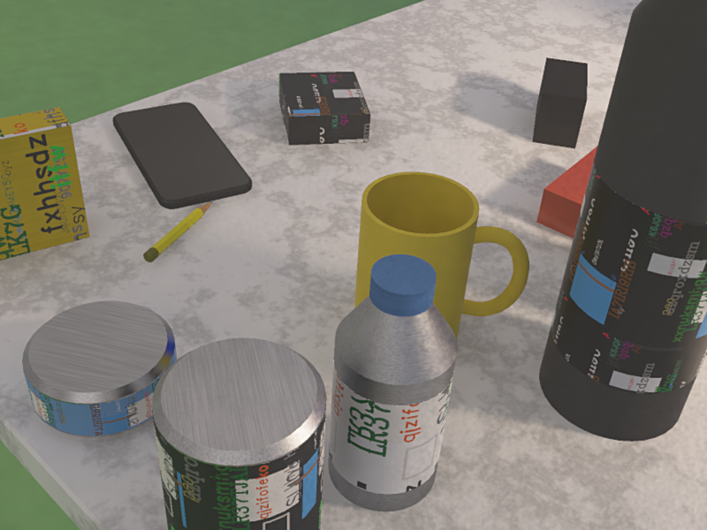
**Question:** How far is point <117, 18> from where the picture was taken?
**Answer:** Depth: 2693 mm.

**Question:** Tell me if point <146, 412> is nearer to the camera than 200 mm.
**Answer:** No

**Question:** The phone at <180, 155> or point <139, 407>, which one's closer?
**Answer:** Closer: point <139, 407>

**Question:** How much distance separates the camera from the bottle at <391, 389>?
**Answer:** That's 392 mm.

**Question:** Please report the distance between the lens and the box at <323, 108>.
**Answer:** It's about 744 mm away.

**Question:** how far away is the phone at <180, 155> from the can at <98, 367>
**Answer:** Around 280 mm, point to point.

**Question:** Looking at this photo, what's the depth of point <342, 118>?
**Answer:** Approximately 740 mm.

